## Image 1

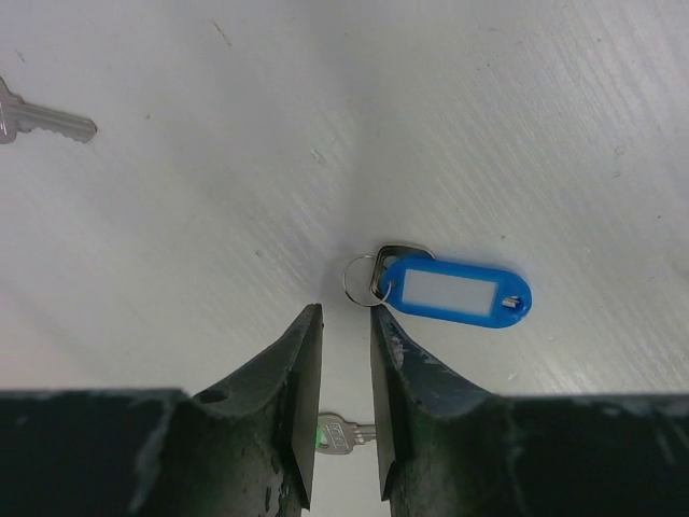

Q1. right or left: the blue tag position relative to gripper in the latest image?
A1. right

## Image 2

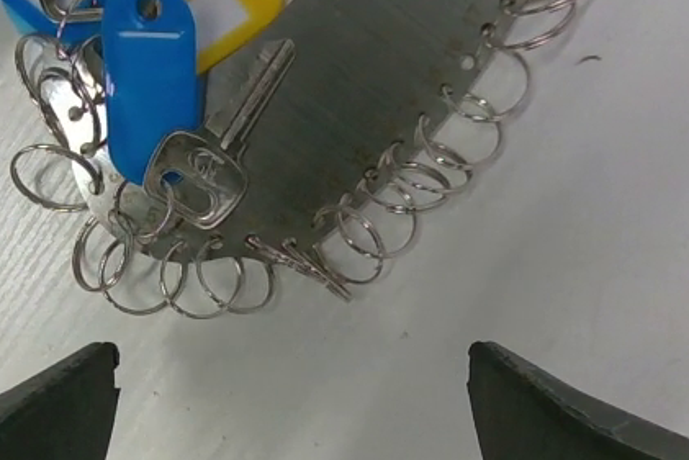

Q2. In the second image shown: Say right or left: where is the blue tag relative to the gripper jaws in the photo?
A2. left

